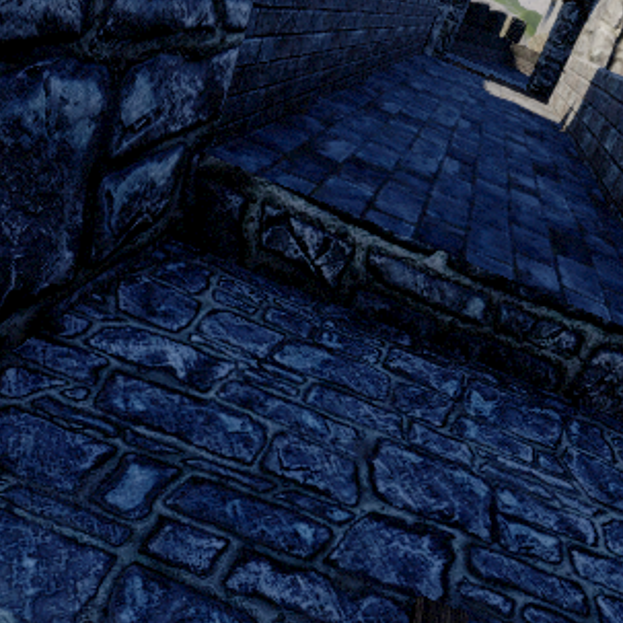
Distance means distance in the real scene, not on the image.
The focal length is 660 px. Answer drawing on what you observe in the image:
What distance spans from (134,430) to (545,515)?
1.47 m

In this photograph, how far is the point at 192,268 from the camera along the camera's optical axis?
10.4 ft

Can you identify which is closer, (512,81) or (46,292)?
(46,292)

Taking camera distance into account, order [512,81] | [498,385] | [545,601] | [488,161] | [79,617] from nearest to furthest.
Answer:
[79,617], [545,601], [498,385], [488,161], [512,81]

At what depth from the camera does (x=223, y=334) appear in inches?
110

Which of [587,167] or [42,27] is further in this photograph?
[587,167]

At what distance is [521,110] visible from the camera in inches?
382

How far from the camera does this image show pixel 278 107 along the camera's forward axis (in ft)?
13.8

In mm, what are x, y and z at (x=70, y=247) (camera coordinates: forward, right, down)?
(2399, -786, -227)

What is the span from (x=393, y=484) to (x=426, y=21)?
9888mm

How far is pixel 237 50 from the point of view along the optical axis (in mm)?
3029

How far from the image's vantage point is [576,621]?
6.63 feet

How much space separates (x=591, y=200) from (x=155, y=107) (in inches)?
164

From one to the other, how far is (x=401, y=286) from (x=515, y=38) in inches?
1115

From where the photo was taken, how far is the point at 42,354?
94.8 inches

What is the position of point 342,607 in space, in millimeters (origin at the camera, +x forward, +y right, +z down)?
(1871, 100, 794)

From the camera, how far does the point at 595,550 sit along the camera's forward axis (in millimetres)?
2308

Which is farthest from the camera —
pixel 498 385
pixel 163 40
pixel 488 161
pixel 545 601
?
pixel 488 161

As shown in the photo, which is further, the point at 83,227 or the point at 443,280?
the point at 443,280

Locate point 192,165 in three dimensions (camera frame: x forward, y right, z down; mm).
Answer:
(3119, -524, -680)

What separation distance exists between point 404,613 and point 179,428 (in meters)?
0.91

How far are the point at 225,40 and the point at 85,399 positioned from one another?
1565mm

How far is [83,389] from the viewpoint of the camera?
91.3 inches
